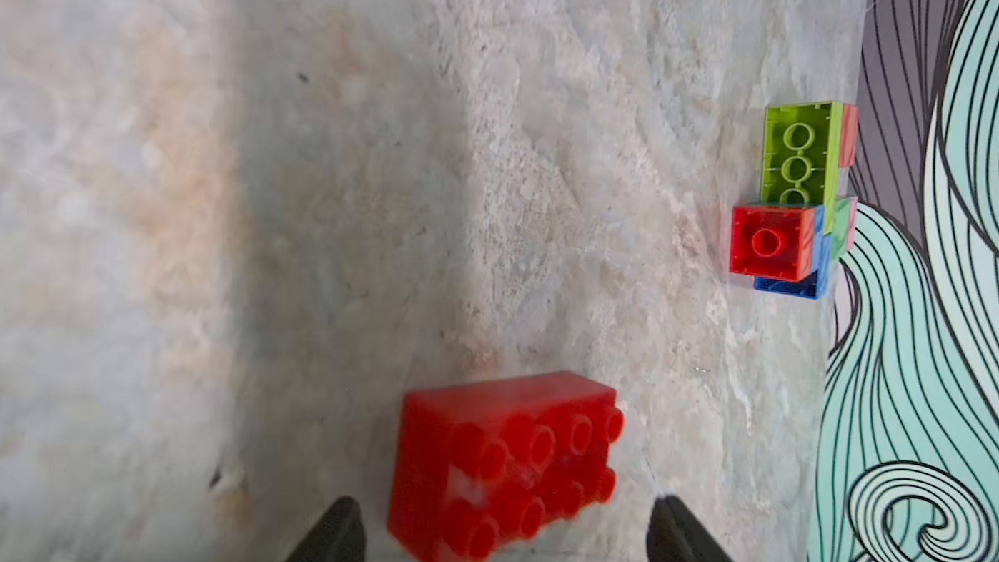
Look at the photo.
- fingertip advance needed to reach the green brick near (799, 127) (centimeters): 19.5
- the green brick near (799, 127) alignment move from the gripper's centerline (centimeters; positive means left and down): (-15.9, -2.7)
